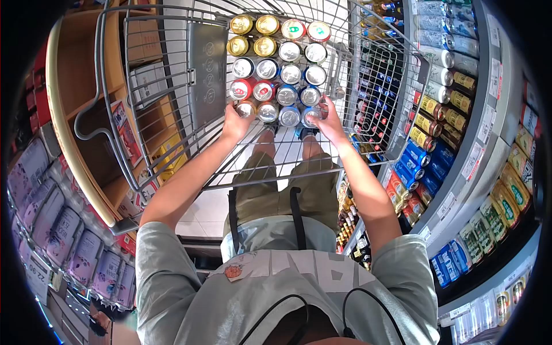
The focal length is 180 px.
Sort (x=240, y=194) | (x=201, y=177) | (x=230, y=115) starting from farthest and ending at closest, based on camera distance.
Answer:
(x=240, y=194)
(x=230, y=115)
(x=201, y=177)

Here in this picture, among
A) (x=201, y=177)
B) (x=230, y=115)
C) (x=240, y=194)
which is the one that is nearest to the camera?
(x=201, y=177)

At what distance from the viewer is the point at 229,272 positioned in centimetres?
22.0

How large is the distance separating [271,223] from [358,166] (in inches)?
11.87

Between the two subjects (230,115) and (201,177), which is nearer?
(201,177)

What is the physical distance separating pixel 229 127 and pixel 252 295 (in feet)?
1.16

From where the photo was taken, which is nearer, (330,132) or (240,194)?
(330,132)

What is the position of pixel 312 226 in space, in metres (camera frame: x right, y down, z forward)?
(0.107, 0.147, 0.517)

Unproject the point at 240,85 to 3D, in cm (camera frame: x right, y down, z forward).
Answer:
(-10.2, -25.4, 42.8)

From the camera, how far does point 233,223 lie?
0.53 m

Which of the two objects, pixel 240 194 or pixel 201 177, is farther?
pixel 240 194

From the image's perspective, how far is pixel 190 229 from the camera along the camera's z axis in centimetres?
191.3

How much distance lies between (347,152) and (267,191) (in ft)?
1.04

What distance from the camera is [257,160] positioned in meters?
0.75

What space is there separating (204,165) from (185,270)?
0.20m

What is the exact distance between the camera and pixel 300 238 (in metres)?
0.48

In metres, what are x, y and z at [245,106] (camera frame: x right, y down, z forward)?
(-0.101, -0.226, 0.516)

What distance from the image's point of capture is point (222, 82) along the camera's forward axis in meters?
0.41

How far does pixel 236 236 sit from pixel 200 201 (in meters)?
1.42

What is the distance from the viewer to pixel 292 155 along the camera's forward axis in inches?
40.84

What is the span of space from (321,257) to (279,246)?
0.708ft

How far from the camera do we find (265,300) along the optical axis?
0.534ft

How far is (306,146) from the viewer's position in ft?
3.17
